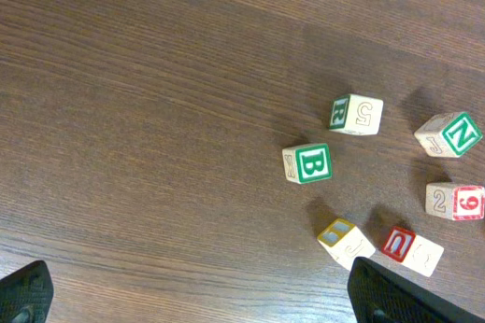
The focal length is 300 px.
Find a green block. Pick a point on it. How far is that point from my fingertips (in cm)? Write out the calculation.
Where the fingertips would meet: at (199, 276), depth ~ 9.5 cm
Green block: at (462, 134), depth ~ 26.4 cm
Forward = object depth - fingertip depth = 26.4 - 9.5 = 16.9 cm
Right of the fingertips ~ 22.9 cm
Down from the fingertips ~ -6.4 cm
Distance = sqrt(forward**2 + right**2 + down**2) = sqrt(16.9**2 + 22.9**2 + (-6.4)**2) = 29.2 cm
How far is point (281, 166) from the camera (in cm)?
28.5
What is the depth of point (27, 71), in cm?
26.2
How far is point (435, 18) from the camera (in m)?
0.288
